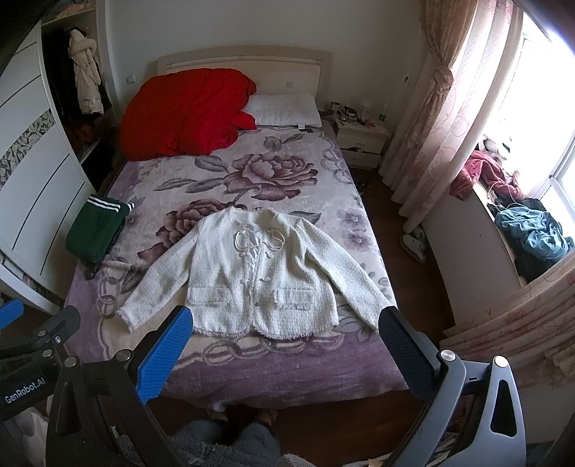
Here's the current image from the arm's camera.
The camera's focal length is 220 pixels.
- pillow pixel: column 284, row 110
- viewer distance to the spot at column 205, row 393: 56.4cm
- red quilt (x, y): column 187, row 111
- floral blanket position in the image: column 280, row 172
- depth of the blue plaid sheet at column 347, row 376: not in frame
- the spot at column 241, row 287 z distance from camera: 73.7cm
